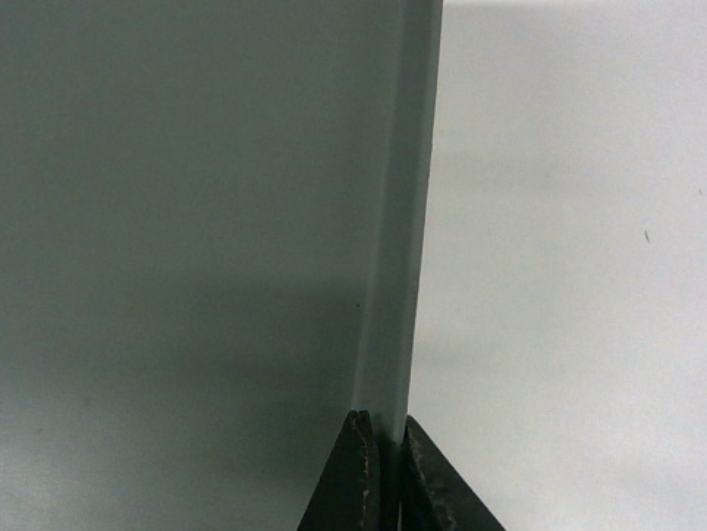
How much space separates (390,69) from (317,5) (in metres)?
0.025

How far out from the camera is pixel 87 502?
0.102 metres

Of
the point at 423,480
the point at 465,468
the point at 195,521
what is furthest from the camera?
the point at 465,468

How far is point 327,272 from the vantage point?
12.1 cm

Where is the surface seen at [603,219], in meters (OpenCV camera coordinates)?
(0.093, -0.017, 0.226)

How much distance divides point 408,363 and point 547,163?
15.9 cm

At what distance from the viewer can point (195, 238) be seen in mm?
122

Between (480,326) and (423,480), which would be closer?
(423,480)

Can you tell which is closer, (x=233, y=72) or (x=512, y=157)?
(x=233, y=72)

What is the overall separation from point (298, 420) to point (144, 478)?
3.1cm

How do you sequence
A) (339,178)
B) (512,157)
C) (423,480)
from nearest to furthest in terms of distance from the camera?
(423,480) → (339,178) → (512,157)

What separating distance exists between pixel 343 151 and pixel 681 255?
15.1 centimetres

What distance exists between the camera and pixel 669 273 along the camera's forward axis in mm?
216

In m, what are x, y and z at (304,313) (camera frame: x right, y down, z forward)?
(-0.010, 0.010, 0.117)

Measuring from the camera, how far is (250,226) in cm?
12.4

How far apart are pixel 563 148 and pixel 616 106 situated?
0.096ft

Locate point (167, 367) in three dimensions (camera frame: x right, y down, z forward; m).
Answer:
(-0.037, 0.020, 0.112)

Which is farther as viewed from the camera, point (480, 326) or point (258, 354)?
point (480, 326)

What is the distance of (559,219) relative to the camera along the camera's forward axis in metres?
0.227

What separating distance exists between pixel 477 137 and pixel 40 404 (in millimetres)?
192

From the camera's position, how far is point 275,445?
10.8 centimetres

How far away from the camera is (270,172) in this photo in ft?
0.420

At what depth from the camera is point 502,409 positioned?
0.657 feet
